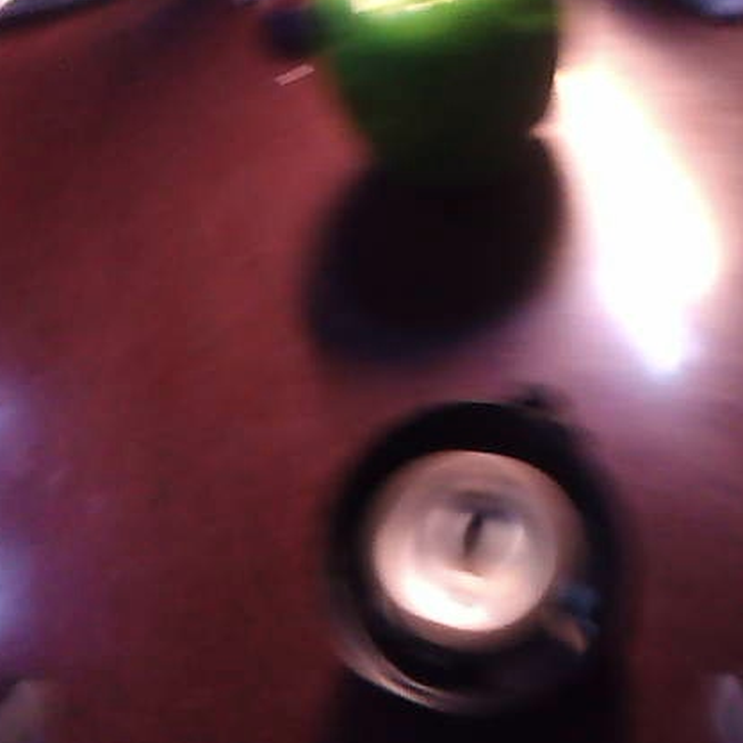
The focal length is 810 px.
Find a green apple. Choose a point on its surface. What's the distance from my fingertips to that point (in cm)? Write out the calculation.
Where the fingertips would meet: pixel (378, 683), depth ≈ 9.6 cm
Green apple: pixel (440, 31), depth ≈ 21.2 cm
Forward = object depth − fingertip depth = 21.2 − 9.6 = 11.6 cm
Right of the fingertips ≈ 0.6 cm
Down from the fingertips ≈ -12.5 cm
Straight-line distance = √(forward² + right² + down²) = √(11.6² + 0.6² + (-12.5)²) = 17.1 cm
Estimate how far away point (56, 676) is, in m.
0.198
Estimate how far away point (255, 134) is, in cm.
30.3
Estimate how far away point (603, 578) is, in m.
0.152
